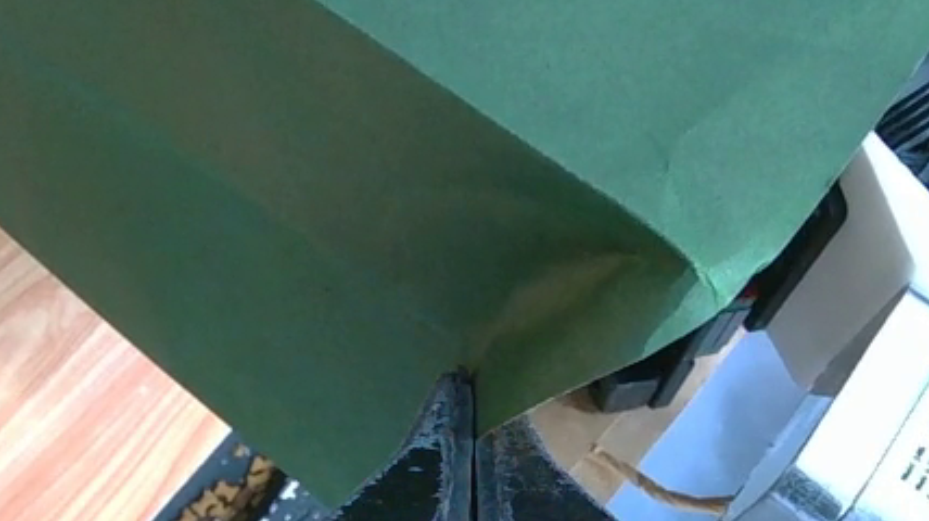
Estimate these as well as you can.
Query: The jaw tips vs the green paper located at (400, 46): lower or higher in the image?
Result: Lower.
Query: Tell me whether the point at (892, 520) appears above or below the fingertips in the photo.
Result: Below.
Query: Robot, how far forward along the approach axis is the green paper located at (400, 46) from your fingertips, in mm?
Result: 11 mm.
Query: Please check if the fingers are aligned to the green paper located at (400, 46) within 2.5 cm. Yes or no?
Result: No.
